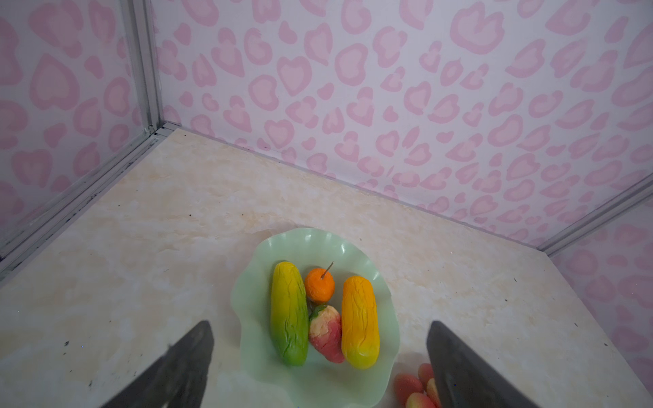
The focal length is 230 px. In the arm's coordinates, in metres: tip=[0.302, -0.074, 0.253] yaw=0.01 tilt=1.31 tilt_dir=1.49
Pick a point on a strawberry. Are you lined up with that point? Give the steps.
Strawberry: at (327, 336)
Going straight down, the gripper lands: below the picture
Gap right in the picture ≈ 0.085 m
Gap up in the picture ≈ 0.076 m
Picture right, in the arm's axes = (cos(yaw), sin(yaw)) = (cos(0.01), sin(0.01)) = (1.000, 0.010)
Picture up, in the arm's axes = (-sin(yaw), cos(yaw)) = (-0.010, 1.000)
Move = gap right × picture right + gap up × picture up = 0.085 × (1.000, 0.010) + 0.076 × (-0.010, 1.000) = (0.084, 0.077) m
New position = tip + move = (0.302, -0.074) + (0.084, 0.077) = (0.386, 0.003) m
Distance to move = √(0.084² + 0.077²) = 0.114 m
Lined up (within 0.02 m)? 0.114 ≥ 0.02, so no
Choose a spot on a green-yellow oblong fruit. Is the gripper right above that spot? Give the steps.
Green-yellow oblong fruit: at (289, 314)
Going straight down, the gripper lands: below the picture
Gap right in the picture ≈ 0.032 m
Gap up in the picture ≈ 0.094 m
Picture right, in the arm's axes = (cos(yaw), sin(yaw)) = (cos(0.01), sin(0.01)) = (1.000, 0.010)
Picture up, in the arm's axes = (-sin(yaw), cos(yaw)) = (-0.010, 1.000)
Move = gap right × picture right + gap up × picture up = 0.032 × (1.000, 0.010) + 0.094 × (-0.010, 1.000) = (0.031, 0.094) m
New position = tip + move = (0.302, -0.074) + (0.031, 0.094) = (0.333, 0.020) m
Distance to move = √(0.031² + 0.094²) = 0.099 m
Lined up (within 0.02 m)? 0.099 ≥ 0.02, so no
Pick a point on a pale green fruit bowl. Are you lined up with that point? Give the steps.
Pale green fruit bowl: at (317, 244)
Going straight down, the gripper lands: below the picture
Gap right in the picture ≈ 0.069 m
Gap up in the picture ≈ 0.205 m
Picture right, in the arm's axes = (cos(yaw), sin(yaw)) = (cos(0.01), sin(0.01)) = (1.000, 0.010)
Picture up, in the arm's axes = (-sin(yaw), cos(yaw)) = (-0.010, 1.000)
Move = gap right × picture right + gap up × picture up = 0.069 × (1.000, 0.010) + 0.205 × (-0.010, 1.000) = (0.067, 0.206) m
New position = tip + move = (0.302, -0.074) + (0.067, 0.206) = (0.369, 0.132) m
Distance to move = √(0.067² + 0.206²) = 0.217 m
Lined up (within 0.02 m)? 0.217 ≥ 0.02, so no
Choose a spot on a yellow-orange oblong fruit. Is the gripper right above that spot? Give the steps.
Yellow-orange oblong fruit: at (359, 321)
Going straight down, the gripper lands: below the picture
Gap right in the picture ≈ 0.121 m
Gap up in the picture ≈ 0.087 m
Picture right, in the arm's axes = (cos(yaw), sin(yaw)) = (cos(0.01), sin(0.01)) = (1.000, 0.010)
Picture up, in the arm's axes = (-sin(yaw), cos(yaw)) = (-0.010, 1.000)
Move = gap right × picture right + gap up × picture up = 0.121 × (1.000, 0.010) + 0.087 × (-0.010, 1.000) = (0.120, 0.088) m
New position = tip + move = (0.302, -0.074) + (0.120, 0.088) = (0.422, 0.014) m
Distance to move = √(0.120² + 0.088²) = 0.149 m
Lined up (within 0.02 m)? 0.149 ≥ 0.02, so no
